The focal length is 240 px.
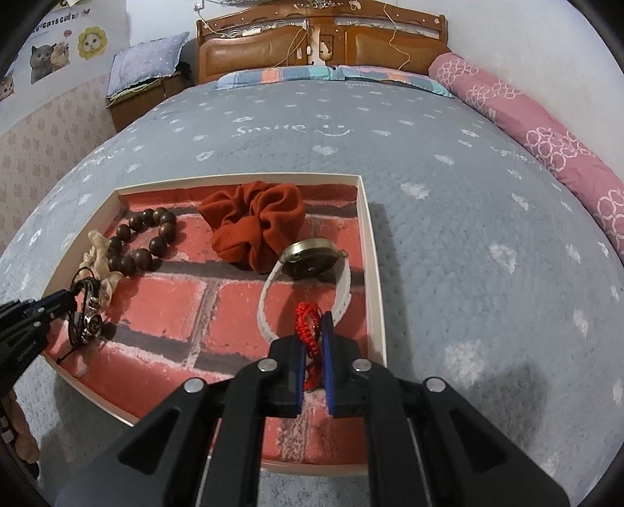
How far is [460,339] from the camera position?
5.77 inches

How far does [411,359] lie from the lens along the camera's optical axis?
0.14 m

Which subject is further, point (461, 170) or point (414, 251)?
point (461, 170)

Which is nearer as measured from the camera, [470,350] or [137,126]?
[470,350]

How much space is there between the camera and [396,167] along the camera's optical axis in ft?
1.04

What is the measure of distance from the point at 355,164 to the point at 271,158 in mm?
122

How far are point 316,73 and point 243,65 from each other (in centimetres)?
61.0

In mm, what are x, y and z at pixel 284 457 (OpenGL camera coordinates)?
(-16, -114, -100)

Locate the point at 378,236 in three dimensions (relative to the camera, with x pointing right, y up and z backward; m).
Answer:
(0.062, 0.019, -0.221)

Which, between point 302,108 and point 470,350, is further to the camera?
point 302,108

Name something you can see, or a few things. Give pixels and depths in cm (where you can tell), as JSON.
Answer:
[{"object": "white-strapped watch", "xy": [307, 259], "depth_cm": 15.8}, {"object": "red knotted cord bracelet", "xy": [306, 321]}]

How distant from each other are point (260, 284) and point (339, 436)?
0.403 ft

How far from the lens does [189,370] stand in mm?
134

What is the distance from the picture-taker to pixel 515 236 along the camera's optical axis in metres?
0.22

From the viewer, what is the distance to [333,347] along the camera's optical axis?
3.29 inches

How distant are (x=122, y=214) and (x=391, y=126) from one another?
1.747 feet

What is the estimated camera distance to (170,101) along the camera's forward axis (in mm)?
930

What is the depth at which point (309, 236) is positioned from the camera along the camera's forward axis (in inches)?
8.43
